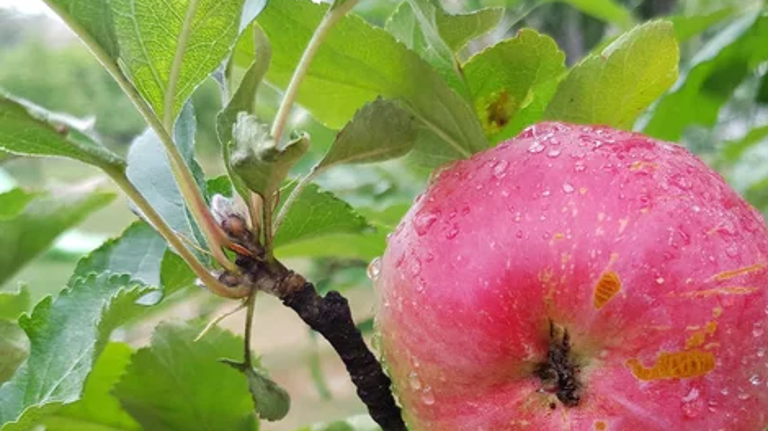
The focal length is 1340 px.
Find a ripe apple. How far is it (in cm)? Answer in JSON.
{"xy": [584, 325], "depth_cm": 23.3}
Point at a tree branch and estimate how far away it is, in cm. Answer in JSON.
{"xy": [352, 358], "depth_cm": 24.4}
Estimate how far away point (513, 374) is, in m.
0.239
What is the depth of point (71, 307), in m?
0.267
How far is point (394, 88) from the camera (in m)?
0.264
